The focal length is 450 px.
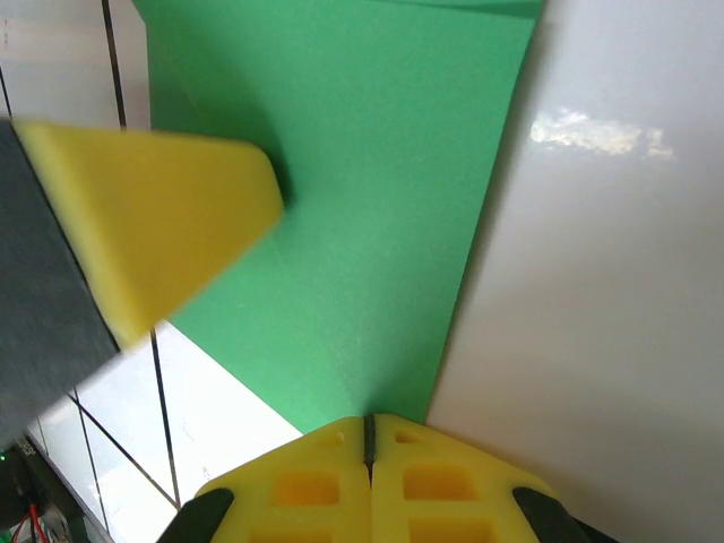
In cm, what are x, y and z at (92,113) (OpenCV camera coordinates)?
(-8.5, -5.1, 13.9)

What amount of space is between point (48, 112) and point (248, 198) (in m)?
0.129

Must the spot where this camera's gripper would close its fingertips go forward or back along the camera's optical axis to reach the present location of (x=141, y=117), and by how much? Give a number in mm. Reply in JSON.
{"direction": "forward", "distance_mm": 28}

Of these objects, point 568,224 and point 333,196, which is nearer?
point 568,224

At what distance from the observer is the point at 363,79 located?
0.072m

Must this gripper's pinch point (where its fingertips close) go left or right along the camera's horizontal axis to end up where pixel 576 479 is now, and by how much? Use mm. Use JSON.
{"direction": "right", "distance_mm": 31}

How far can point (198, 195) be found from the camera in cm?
7.5

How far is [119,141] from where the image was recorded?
65mm

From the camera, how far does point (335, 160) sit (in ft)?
0.266

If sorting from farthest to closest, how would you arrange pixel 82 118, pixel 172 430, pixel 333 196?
pixel 172 430
pixel 82 118
pixel 333 196

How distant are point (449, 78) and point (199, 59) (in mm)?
63

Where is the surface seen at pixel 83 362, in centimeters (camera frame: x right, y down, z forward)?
(-4.2, 1.3, 6.7)

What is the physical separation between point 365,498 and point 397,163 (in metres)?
0.051

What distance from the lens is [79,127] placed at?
0.061 metres

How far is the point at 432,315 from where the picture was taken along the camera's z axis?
77 mm

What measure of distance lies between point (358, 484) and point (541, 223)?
4.5 cm

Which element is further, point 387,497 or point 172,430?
point 172,430

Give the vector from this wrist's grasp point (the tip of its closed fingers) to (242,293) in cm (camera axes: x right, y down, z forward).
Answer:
(-3.2, -3.0, 1.9)

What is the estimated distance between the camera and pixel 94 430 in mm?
237

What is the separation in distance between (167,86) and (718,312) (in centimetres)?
11.8

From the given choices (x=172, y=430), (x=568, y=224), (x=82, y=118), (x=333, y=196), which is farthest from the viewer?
(x=172, y=430)

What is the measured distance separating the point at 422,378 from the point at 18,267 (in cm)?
6.6

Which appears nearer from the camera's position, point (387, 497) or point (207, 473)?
point (387, 497)

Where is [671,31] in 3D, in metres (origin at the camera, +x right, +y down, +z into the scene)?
(0.033, -0.026, 0.048)

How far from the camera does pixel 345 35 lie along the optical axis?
0.072 metres

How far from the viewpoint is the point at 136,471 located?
0.210 metres

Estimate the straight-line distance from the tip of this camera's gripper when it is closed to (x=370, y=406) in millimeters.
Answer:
7
